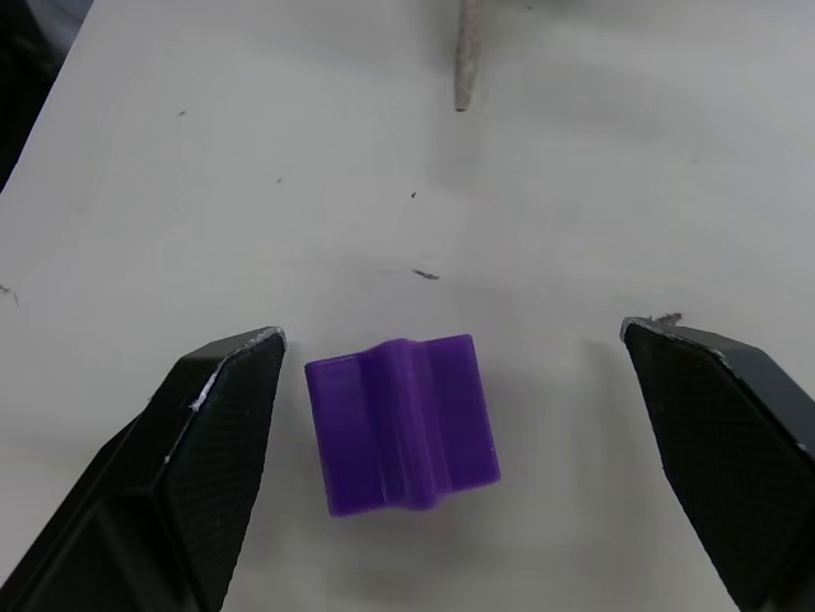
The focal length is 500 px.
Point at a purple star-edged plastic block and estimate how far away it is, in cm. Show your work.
Pixel: (397, 407)
Edge pixels: (317, 440), (486, 410)
Apparent size = sqrt((486 - 317)^2 + (440 - 410)^2) = 172 px
True size ≈ 3.1 cm
Depth = focal length * true size / apparent size = 500 * 3.1 / 172 = 9.0 cm
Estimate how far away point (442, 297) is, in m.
0.116
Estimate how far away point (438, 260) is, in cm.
11.8
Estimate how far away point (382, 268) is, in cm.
11.7
